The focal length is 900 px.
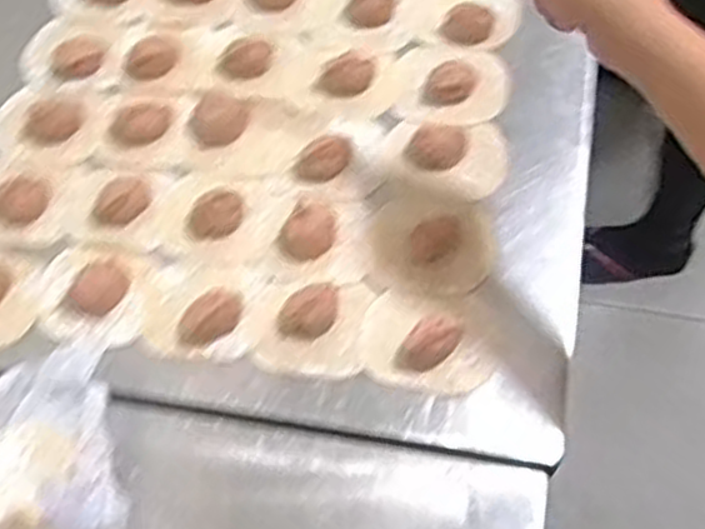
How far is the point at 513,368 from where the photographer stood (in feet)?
1.938

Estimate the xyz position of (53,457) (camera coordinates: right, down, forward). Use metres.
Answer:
(-0.174, 0.112, 0.533)

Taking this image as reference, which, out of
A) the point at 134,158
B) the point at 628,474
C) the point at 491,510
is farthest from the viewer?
the point at 628,474

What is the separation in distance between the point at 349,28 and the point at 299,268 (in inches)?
8.64

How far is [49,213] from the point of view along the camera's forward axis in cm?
65.7

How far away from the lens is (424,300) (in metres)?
0.610

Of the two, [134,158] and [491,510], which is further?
[134,158]

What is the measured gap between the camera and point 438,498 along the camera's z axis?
56.0 cm

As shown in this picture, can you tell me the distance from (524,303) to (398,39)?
0.256 meters

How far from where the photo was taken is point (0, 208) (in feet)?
2.142

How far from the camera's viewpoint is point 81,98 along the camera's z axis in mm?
705

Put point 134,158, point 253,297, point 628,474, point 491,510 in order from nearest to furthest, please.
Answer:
1. point 491,510
2. point 253,297
3. point 134,158
4. point 628,474

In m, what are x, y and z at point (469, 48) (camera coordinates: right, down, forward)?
(0.092, -0.171, 0.711)

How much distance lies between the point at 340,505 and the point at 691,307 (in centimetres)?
110.2

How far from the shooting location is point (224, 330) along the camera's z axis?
0.605 m

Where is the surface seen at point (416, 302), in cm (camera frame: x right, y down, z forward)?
(4.3, 2.5, 60.9)

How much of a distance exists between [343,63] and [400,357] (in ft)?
0.774

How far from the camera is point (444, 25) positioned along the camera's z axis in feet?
2.350

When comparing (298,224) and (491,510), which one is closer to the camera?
(491,510)

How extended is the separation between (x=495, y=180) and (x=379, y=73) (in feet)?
0.417

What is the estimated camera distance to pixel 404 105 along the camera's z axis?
0.693 meters

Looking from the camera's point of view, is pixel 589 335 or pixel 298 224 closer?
pixel 298 224

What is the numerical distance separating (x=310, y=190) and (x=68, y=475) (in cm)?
26.3
